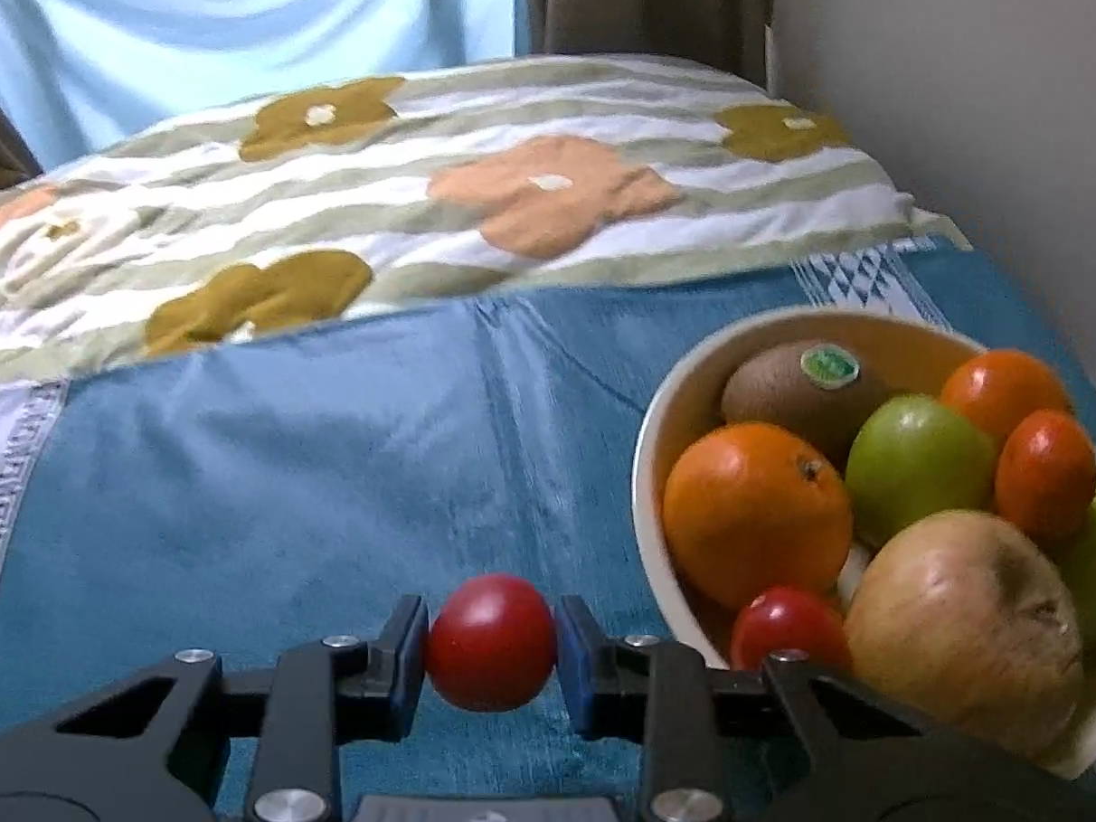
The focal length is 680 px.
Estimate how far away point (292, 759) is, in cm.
6.6
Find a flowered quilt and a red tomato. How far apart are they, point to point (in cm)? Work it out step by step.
Flowered quilt: pixel (387, 186), depth ~ 78.3 cm
Red tomato: pixel (493, 643), depth ~ 12.2 cm
Offset in the image plane ~ 38.1 cm
Depth offset = 78.3 - 12.2 = 66.1 cm
Total distance = sqrt(offset in the image plane**2 + depth offset**2) = sqrt(38.1**2 + 66.1**2) = 76.3 cm
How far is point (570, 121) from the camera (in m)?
0.87
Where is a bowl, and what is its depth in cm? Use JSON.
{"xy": [651, 476], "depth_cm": 19.6}
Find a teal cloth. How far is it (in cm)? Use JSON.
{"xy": [315, 494], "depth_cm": 24.6}
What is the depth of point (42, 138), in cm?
122.3
